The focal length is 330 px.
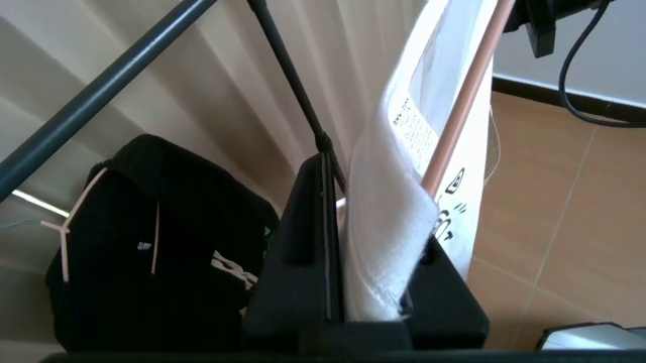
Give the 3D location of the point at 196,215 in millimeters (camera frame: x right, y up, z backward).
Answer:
(-200, -55, -520)

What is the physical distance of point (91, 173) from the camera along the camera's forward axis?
1.347 feet

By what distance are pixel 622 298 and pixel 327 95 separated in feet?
3.932

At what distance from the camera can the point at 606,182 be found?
126.5 cm

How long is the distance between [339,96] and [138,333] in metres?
0.857

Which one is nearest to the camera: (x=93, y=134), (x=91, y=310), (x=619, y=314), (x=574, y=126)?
(x=91, y=310)

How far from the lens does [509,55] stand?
1388 millimetres

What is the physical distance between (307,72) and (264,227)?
42.4cm

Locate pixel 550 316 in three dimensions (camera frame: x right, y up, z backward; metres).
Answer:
(0.801, -0.473, -1.110)

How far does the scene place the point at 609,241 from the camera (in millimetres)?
1167

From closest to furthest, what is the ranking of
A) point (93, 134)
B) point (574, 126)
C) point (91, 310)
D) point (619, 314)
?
point (91, 310)
point (93, 134)
point (619, 314)
point (574, 126)

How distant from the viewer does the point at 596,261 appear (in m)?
1.149

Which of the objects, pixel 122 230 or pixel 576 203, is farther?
pixel 576 203

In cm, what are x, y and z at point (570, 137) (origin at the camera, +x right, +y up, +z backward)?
(108.8, 18.8, -139.0)

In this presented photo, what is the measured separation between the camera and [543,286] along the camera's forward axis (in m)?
1.159

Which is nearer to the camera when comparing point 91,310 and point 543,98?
point 91,310

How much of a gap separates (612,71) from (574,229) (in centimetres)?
62.9

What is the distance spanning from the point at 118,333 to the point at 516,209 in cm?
140.9

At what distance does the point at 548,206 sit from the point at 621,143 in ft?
1.357

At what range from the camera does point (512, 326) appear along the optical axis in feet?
3.697

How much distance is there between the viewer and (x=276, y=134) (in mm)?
905

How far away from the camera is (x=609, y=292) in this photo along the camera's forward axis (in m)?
1.093

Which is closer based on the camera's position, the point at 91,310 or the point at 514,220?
the point at 91,310
